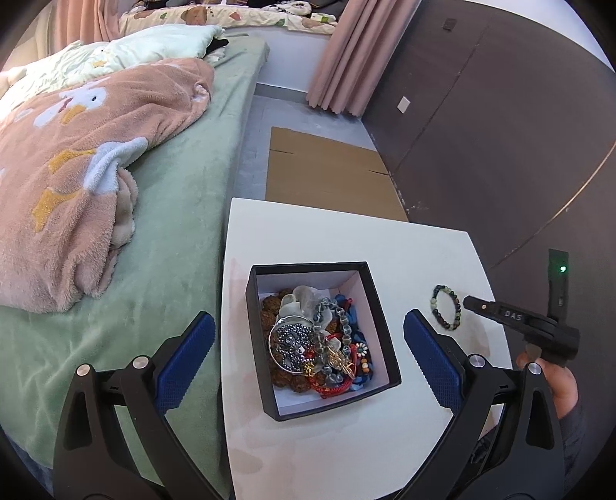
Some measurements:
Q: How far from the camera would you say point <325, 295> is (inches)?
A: 9.1
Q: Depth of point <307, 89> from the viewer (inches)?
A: 56.8
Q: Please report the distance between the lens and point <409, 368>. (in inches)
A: 9.0
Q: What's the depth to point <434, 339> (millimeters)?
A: 81
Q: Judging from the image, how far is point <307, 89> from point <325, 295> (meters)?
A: 1.695
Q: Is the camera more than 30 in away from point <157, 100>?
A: no
